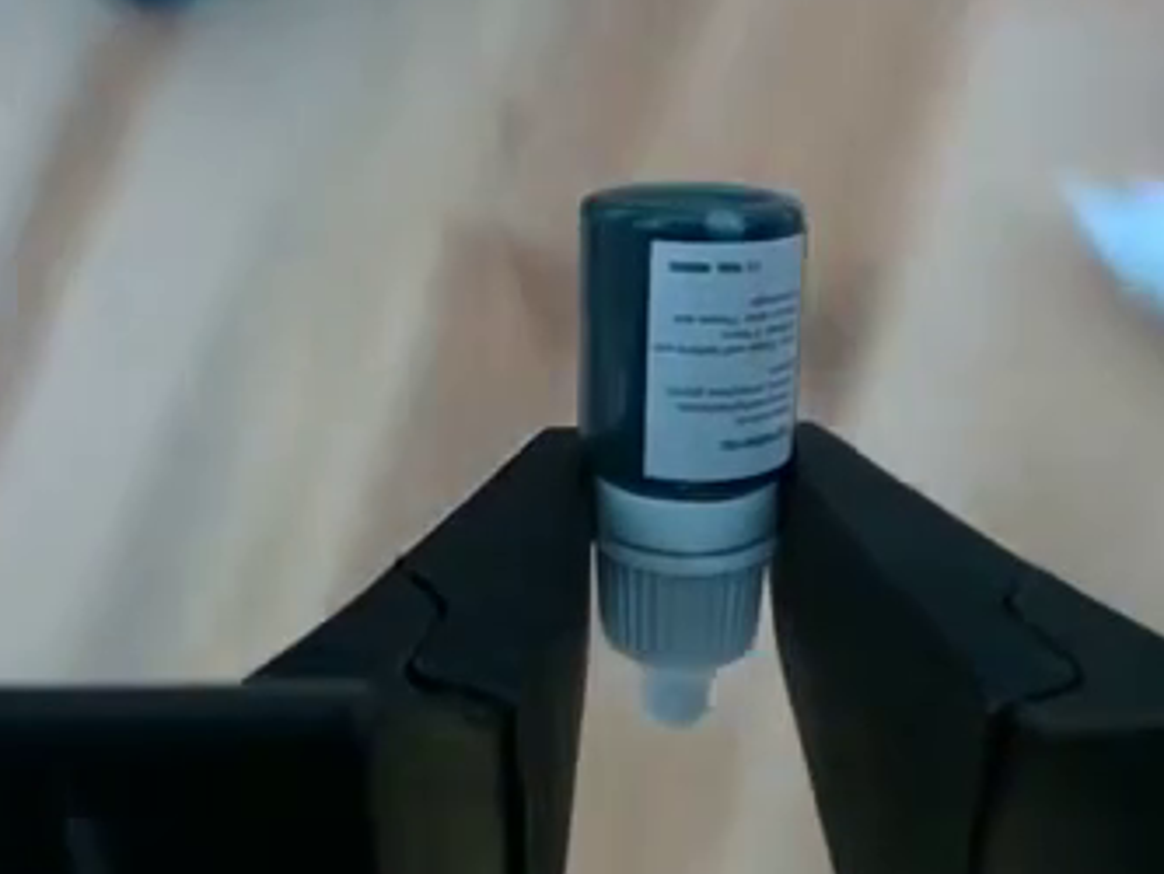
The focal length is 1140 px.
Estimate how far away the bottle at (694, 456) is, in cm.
9.7
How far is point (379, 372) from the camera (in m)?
0.213
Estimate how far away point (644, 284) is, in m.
0.090
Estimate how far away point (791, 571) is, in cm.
9.4
